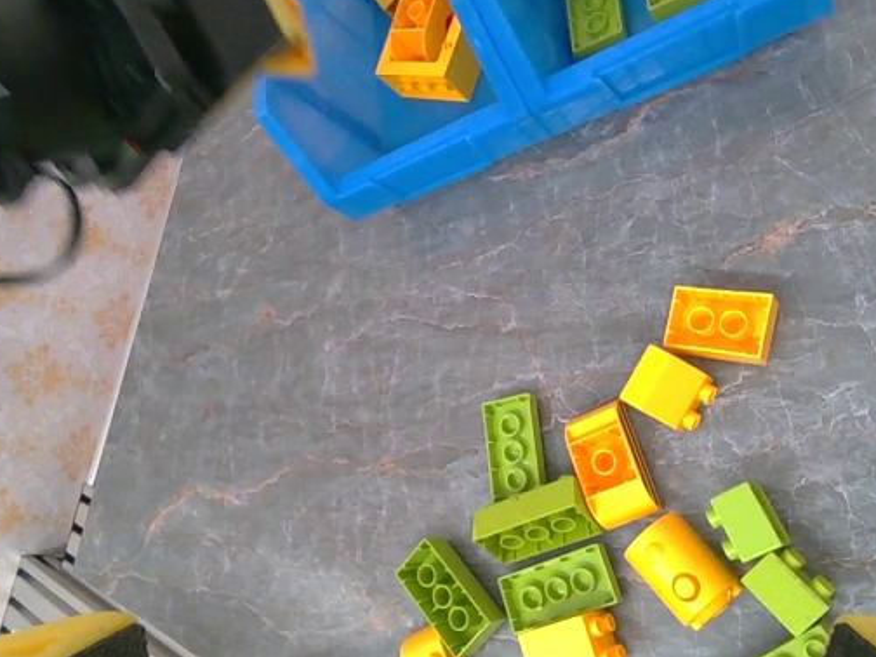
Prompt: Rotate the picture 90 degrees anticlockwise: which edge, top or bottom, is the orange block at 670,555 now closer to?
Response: top

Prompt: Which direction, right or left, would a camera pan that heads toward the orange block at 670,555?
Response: right

